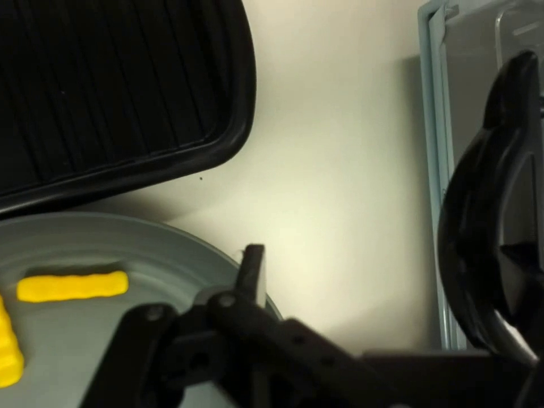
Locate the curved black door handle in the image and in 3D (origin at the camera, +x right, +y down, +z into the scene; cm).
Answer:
(460, 238), at (6.9, 1.3, 14.8)

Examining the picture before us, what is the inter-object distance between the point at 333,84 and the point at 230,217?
12.1cm

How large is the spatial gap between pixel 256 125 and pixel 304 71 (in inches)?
2.06

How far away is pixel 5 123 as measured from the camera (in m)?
0.234

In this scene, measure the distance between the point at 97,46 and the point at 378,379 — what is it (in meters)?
0.242

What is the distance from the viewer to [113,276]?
0.242 m

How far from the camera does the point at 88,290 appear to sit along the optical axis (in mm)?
237

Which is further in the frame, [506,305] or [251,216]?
[251,216]

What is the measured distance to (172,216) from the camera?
267 mm

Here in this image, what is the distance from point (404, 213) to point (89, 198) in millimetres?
222

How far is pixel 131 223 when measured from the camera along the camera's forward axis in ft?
0.739

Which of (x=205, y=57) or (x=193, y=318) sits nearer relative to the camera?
(x=193, y=318)

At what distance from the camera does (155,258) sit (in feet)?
0.820

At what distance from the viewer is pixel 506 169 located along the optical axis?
0.142 meters

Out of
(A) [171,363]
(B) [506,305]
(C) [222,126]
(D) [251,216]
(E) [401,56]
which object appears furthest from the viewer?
(E) [401,56]

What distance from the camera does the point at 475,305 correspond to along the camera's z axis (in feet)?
0.481

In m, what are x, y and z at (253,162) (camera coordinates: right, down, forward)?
(-0.013, -0.028, 0.282)

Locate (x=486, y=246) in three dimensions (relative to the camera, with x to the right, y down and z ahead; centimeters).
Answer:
(7.7, 1.5, 14.4)
